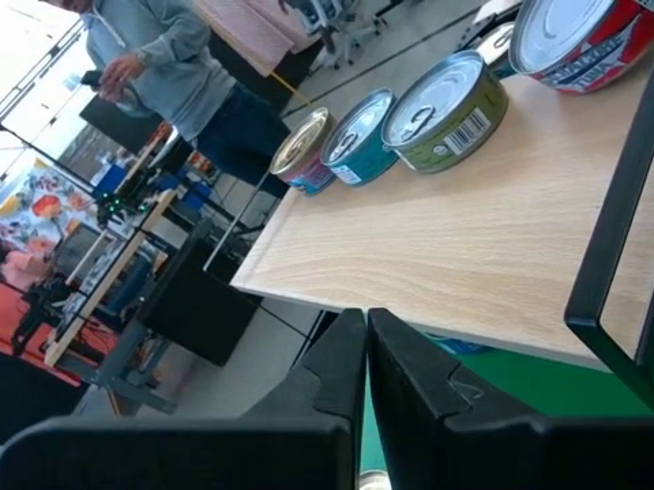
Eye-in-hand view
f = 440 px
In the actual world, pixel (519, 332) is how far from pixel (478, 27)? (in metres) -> 0.68 m.
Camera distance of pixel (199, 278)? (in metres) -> 2.72 m.
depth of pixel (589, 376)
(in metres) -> 0.30 m.
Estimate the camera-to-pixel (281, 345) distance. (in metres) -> 2.34 m.
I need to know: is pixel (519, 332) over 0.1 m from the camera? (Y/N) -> Y.
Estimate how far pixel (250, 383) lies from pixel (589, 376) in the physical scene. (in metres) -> 2.24 m.
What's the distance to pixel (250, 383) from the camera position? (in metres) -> 2.36 m.
